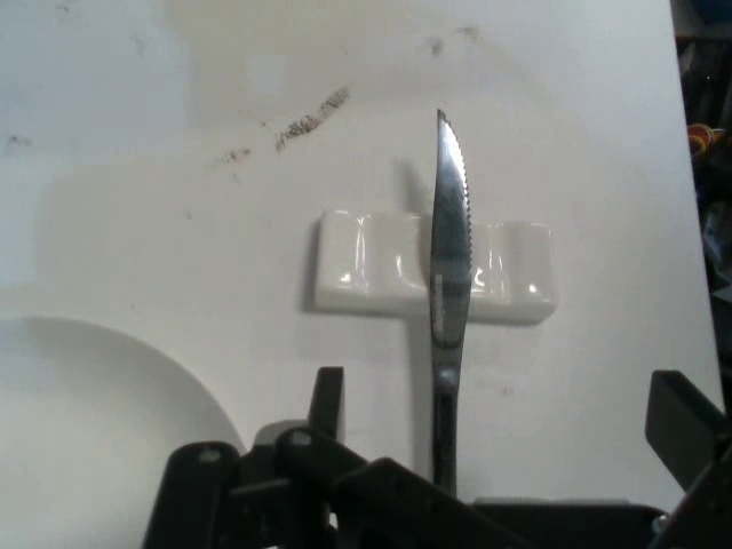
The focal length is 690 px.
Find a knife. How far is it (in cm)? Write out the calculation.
Pixel: (451, 214)
Endpoints: (430, 302), (468, 302)
Size in pixels = 468 - 430 = 38 px
True size ~ 1.6 cm
Depth = focal length * true size / size in pixels = 690 * 1.6 / 38 = 29.1 cm
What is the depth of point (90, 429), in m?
0.28
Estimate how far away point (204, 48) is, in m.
0.34
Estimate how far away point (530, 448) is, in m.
0.30
